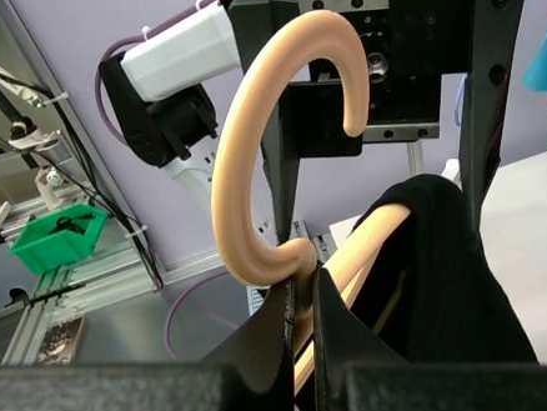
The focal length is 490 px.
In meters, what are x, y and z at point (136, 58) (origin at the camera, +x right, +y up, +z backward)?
(-0.130, 0.141, -0.482)

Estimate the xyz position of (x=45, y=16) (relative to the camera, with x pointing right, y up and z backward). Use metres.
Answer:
(-0.339, 0.281, -0.757)

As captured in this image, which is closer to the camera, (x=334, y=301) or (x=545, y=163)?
(x=334, y=301)

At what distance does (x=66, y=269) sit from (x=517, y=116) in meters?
0.976

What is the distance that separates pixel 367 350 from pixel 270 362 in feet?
0.057

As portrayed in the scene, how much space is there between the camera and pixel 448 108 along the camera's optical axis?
2.847 feet

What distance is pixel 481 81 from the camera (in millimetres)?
223

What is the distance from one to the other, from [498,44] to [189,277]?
784mm

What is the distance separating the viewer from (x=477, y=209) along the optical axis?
219 millimetres

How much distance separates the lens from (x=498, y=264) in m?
0.704

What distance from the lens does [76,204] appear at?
111.2 centimetres

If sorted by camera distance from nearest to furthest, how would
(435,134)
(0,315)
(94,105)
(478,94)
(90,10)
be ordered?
(478,94) < (435,134) < (90,10) < (94,105) < (0,315)

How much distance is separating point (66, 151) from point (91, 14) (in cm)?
23.3

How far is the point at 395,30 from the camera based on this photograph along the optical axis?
24.3 cm

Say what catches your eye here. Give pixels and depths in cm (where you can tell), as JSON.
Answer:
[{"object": "hook", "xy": [247, 135], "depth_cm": 10.4}, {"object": "shirt", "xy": [456, 272]}]

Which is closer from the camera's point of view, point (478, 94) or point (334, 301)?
point (334, 301)

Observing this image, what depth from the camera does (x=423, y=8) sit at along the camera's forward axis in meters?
0.233

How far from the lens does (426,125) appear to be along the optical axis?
0.923 ft
